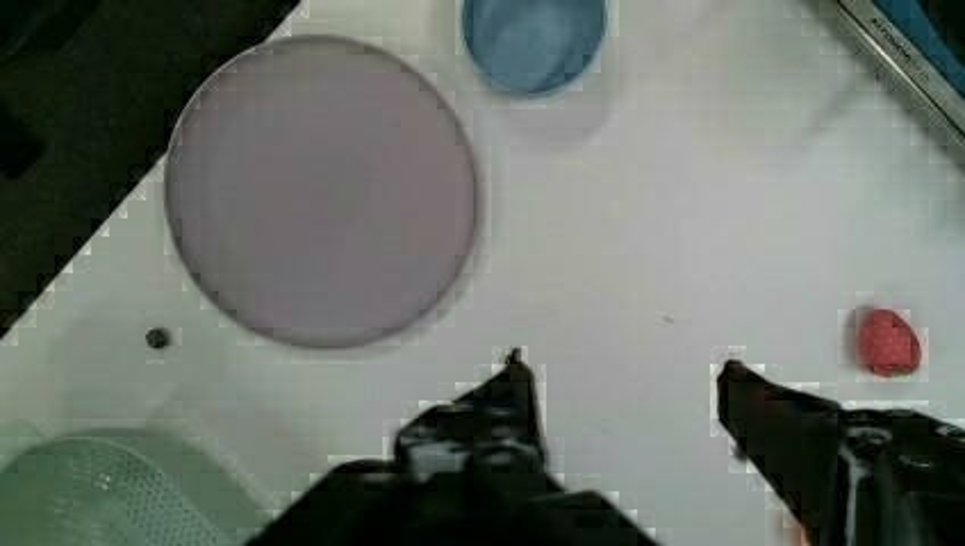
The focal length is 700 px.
I need the width of the lilac plate. Give it in cm. Around 22.5 cm across.
How far is the lilac plate at x=317, y=189 from the strawberry toy at x=888, y=342? Give it in cm. approx 44.6 cm
